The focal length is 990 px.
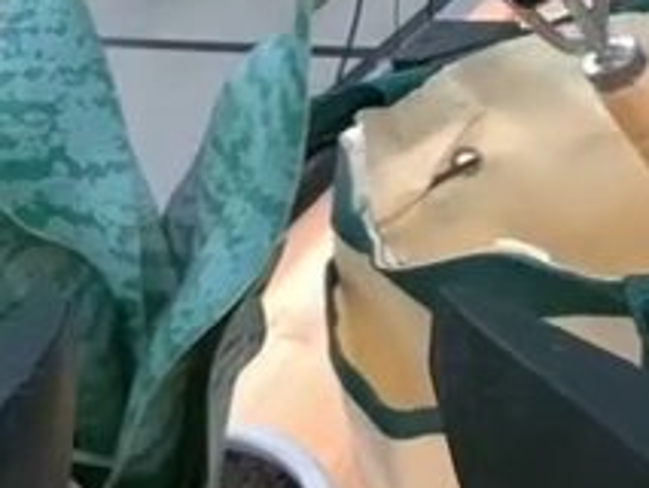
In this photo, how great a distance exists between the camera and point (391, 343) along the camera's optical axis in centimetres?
26.0

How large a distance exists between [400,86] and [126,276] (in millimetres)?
131

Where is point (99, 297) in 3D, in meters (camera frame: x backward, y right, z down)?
(-0.222, -0.052, 0.012)

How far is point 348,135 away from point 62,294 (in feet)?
0.383

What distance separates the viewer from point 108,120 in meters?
0.233

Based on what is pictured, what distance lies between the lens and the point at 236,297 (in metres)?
0.196

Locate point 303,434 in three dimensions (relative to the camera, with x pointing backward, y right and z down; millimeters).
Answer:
(-406, -10, 75)

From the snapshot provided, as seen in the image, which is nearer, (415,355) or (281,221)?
(281,221)

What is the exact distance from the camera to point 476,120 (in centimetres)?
33.5

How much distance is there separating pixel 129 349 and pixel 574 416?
163 millimetres

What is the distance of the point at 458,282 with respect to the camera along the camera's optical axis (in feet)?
0.784

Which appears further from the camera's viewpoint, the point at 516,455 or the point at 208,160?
the point at 208,160

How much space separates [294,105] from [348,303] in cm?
9.8

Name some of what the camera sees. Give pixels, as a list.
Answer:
- plant (89, 254)

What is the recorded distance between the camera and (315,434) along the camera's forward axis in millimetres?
405

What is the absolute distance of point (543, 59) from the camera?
33.5 centimetres

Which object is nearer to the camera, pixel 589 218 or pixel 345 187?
pixel 345 187

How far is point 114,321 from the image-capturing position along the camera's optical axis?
22.8 cm
